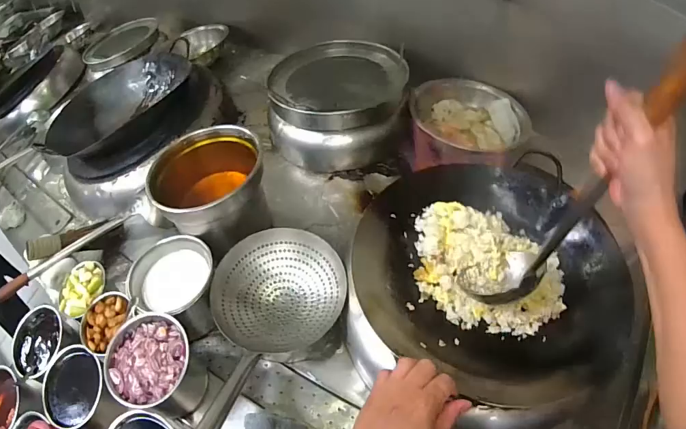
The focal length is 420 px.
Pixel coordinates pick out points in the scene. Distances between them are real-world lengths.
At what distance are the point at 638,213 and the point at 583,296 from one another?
377 millimetres

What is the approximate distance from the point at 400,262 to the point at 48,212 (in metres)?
1.072

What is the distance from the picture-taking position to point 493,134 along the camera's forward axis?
0.989 metres

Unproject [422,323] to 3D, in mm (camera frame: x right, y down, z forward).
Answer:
(121, 165, 615)

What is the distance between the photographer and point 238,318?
72.1 centimetres

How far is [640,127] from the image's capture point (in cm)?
26.9

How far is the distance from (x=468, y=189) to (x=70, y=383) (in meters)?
0.805

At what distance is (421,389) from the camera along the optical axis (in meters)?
0.384

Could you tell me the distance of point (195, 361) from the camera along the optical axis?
669 millimetres

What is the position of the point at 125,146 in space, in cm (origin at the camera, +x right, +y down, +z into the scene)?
(-53.0, -18.2, 92.0)

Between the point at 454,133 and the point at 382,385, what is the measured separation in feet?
2.448

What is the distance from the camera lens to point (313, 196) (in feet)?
3.192

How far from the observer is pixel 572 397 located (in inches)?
24.16

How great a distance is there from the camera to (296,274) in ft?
2.420

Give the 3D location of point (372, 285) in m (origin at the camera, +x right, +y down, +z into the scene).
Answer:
(0.040, 0.099, 0.579)

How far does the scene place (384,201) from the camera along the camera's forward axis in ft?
2.311
